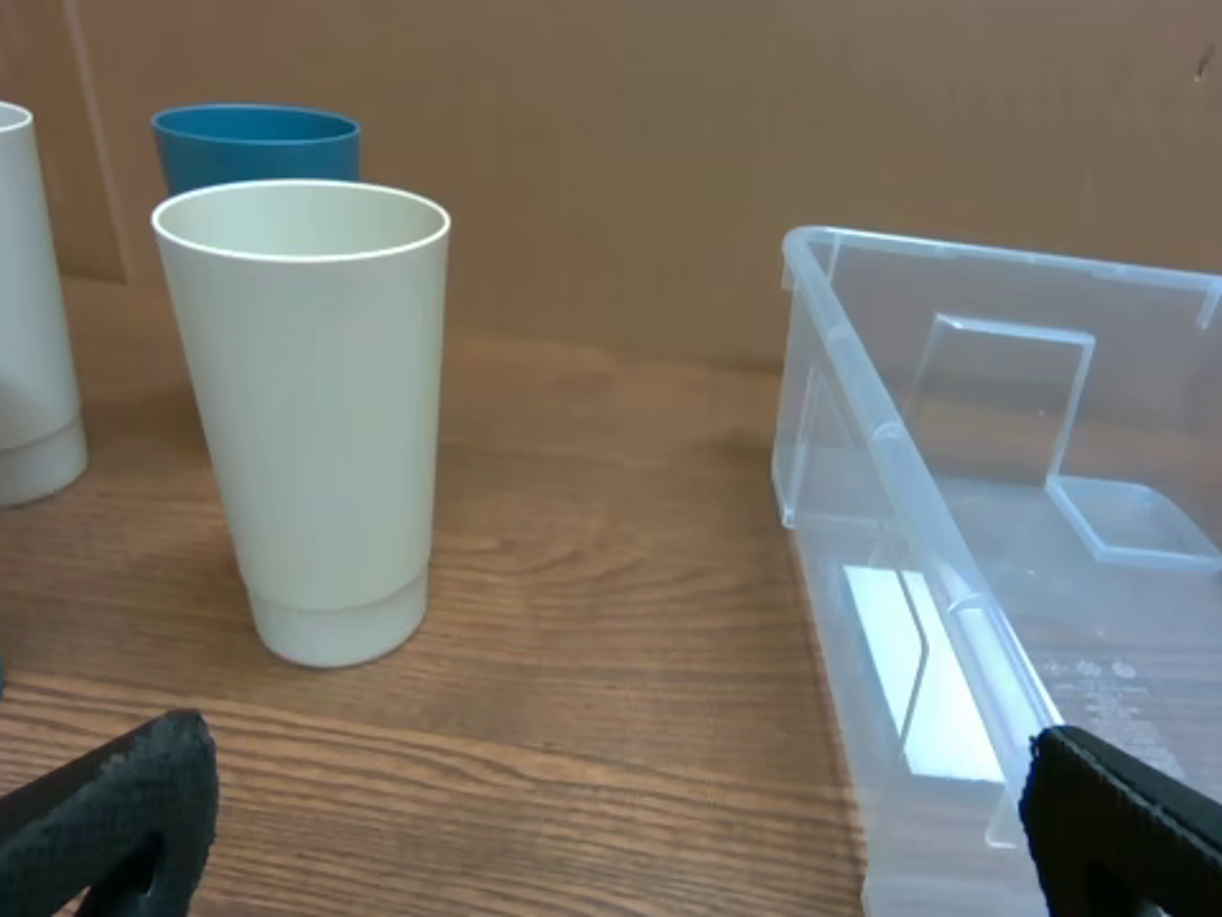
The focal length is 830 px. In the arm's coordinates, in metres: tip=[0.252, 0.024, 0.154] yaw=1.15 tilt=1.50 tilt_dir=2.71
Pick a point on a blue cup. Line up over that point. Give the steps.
Blue cup: at (230, 143)
Where the gripper would land: below the picture
Offset right in the picture: about -0.167 m
Offset up in the picture: about 0.297 m
Picture right, in the arm's axes = (cos(yaw), sin(yaw)) = (cos(1.15), sin(1.15)) = (0.408, 0.913)
Picture up, in the arm's axes = (-sin(yaw), cos(yaw)) = (-0.913, 0.408)
Move = offset right * picture right + offset up * picture up = -0.167 * (0.408, 0.913) + 0.297 * (-0.913, 0.408) = (-0.339, -0.031) m
New position = tip + move = (0.252, 0.024) + (-0.339, -0.031) = (-0.087, -0.007) m
Distance to move = sqrt((-0.339)^2 + (-0.031)^2) = 0.340 m
Already lined up (within 0.02 m)? 0.340 >= 0.02, so no
